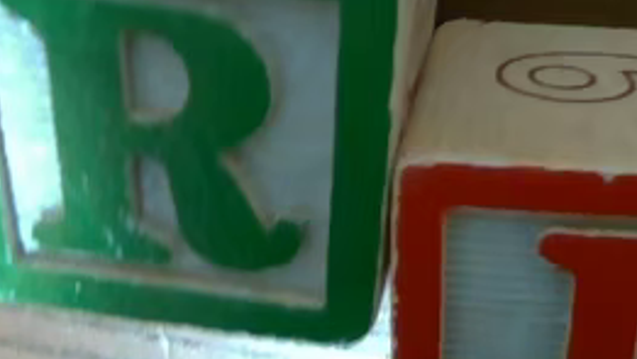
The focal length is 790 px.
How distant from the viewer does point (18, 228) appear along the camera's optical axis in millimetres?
60

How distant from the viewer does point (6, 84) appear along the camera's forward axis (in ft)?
0.180

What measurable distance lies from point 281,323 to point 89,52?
0.074ft

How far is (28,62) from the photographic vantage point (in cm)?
5.4

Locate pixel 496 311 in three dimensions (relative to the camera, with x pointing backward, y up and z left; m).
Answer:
(-0.054, -0.009, -0.012)

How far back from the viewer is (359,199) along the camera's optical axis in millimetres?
53

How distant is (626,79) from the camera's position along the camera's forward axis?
2.41 inches

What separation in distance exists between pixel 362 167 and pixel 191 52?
13mm

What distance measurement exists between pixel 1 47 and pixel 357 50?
2.2 cm

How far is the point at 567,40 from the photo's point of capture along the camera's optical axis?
0.070m

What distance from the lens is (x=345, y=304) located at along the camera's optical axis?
5.7cm

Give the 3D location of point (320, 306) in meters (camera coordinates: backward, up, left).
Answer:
(-0.058, -0.009, 0.000)

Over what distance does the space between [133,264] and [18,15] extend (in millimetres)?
18

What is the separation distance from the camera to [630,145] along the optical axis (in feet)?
0.168

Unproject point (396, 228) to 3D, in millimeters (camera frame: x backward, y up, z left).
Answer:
(-53, -3, -5)

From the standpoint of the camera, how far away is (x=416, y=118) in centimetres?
5.5

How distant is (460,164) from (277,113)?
0.040 ft
